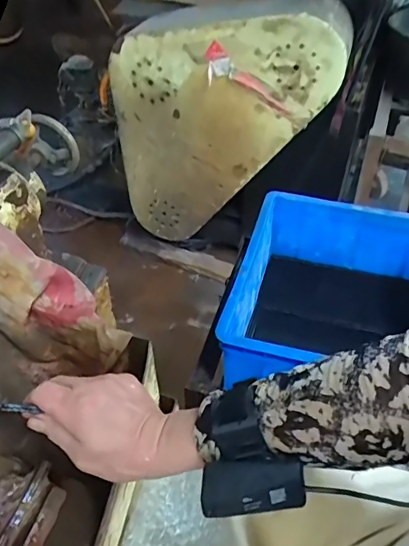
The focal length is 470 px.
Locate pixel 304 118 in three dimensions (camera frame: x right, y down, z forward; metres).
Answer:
(0.254, -0.394, 1.195)

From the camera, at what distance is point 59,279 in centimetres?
52.5

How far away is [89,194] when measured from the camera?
2.143 m

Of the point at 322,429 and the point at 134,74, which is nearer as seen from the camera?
the point at 322,429

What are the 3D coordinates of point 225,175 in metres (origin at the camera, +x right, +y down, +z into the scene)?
(0.062, -0.287, 1.380)

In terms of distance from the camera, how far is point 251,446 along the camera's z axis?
1.137 feet

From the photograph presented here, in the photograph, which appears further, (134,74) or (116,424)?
(134,74)

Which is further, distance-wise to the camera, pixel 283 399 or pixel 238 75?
pixel 238 75

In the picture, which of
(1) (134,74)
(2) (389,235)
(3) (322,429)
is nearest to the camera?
(3) (322,429)

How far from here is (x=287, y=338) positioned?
80.4 cm

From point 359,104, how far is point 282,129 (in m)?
0.277

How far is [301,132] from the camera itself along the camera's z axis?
127.2cm

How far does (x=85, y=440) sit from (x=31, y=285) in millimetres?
195

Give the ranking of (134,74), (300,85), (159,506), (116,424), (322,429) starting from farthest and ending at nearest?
(134,74)
(300,85)
(159,506)
(116,424)
(322,429)

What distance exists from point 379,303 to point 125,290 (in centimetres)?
99.7

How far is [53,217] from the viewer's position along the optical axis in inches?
80.92

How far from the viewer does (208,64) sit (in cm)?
115.7

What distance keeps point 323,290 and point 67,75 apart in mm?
1474

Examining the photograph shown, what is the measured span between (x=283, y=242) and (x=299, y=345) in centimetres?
21.0

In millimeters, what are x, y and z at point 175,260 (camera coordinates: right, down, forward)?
(-113, -47, 1829)

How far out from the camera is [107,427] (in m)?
0.373

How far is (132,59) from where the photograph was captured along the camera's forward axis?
1224 mm

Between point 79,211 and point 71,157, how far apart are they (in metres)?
1.205
